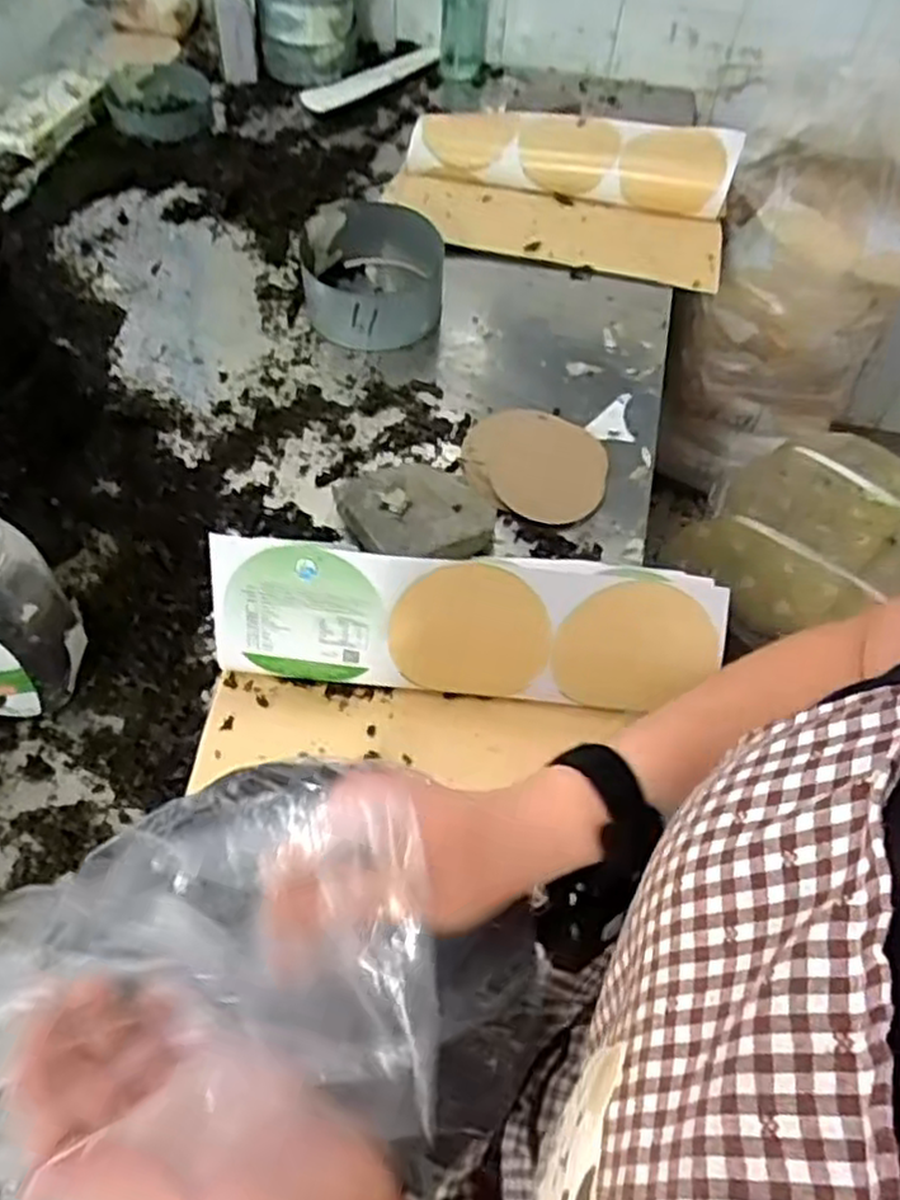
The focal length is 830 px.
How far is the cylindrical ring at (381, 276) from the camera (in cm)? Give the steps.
Endpoints: (372, 201), (372, 353)
Actual size ≈ 20.2 cm
Size in pixels = 353 - 201 = 152 px
Depth = focal length * actual size / size in pixels = 830 * 20.2 / 152 = 110.3 cm
